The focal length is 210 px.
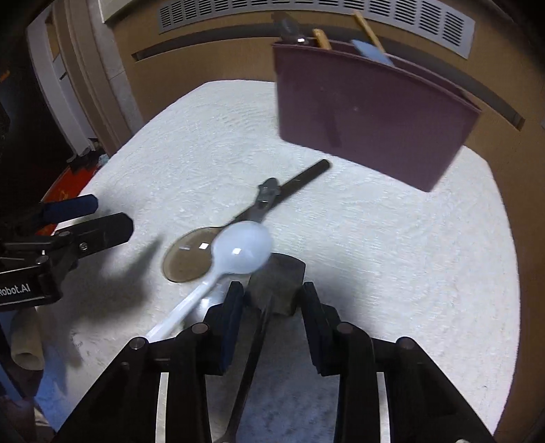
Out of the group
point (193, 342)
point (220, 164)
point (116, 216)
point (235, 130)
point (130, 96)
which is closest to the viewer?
point (193, 342)

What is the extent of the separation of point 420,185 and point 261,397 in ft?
0.726

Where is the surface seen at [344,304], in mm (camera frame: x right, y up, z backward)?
(45, -52, -121)

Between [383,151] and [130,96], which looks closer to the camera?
[383,151]

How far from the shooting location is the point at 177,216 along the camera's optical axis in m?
0.164

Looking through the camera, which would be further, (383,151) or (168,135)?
(168,135)

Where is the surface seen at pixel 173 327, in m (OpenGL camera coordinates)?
(-0.063, -0.067, -0.113)

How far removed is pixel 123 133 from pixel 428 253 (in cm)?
75.7

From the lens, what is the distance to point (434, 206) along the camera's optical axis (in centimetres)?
16.3

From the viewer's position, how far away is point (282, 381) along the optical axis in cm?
9.6

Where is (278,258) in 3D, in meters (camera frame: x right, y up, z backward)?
(0.004, -0.024, -0.136)

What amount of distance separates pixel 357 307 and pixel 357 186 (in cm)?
10.5

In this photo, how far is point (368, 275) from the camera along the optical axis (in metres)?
0.131

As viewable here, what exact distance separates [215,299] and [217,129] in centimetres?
19.6

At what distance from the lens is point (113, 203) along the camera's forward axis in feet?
0.589

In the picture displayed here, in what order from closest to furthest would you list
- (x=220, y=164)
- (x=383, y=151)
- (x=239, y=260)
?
(x=239, y=260)
(x=383, y=151)
(x=220, y=164)

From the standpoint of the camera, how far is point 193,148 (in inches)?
8.51

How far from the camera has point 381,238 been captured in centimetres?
14.6

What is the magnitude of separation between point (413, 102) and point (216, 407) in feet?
0.810

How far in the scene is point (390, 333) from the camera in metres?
0.107

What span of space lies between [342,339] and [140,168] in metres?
0.249

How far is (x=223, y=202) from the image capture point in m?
0.169

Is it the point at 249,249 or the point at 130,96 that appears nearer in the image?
the point at 249,249
